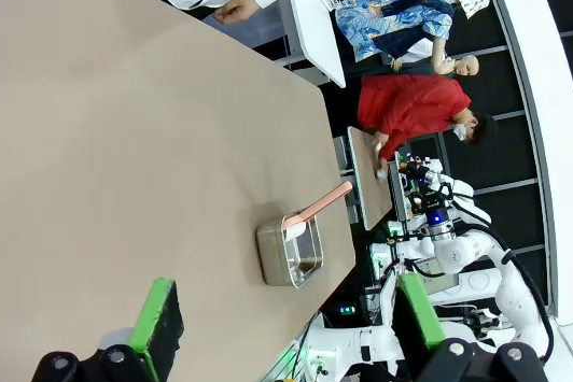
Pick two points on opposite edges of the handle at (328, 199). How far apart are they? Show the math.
Physical span ≈ 10.8 cm
Endpoints: (301, 217), (351, 184)
Apparent span = sqrt((351 - 301)^2 + (217 - 184)^2) = 60 px
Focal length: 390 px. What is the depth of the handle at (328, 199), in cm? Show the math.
Depth = focal length * physical span / apparent span = 390 * 10.8 / 60 = 70.2 cm
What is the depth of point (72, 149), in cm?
34.4
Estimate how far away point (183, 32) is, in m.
0.56
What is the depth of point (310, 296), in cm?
82.9
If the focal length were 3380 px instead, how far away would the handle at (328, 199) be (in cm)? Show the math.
Depth = focal length * physical span / apparent span = 3380 * 10.8 / 60 = 608.4 cm
